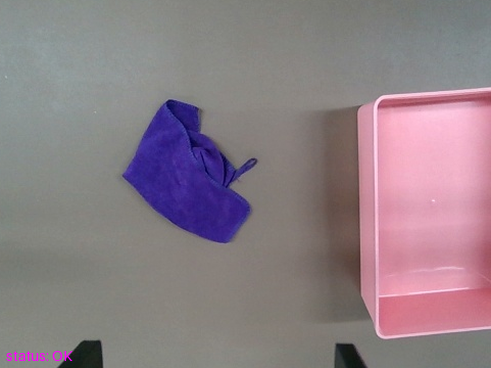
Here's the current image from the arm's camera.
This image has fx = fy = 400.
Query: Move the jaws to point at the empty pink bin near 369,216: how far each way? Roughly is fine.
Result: Shift 18 cm right and 0 cm up.
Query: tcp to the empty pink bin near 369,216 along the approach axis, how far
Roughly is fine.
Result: Still 38 cm.
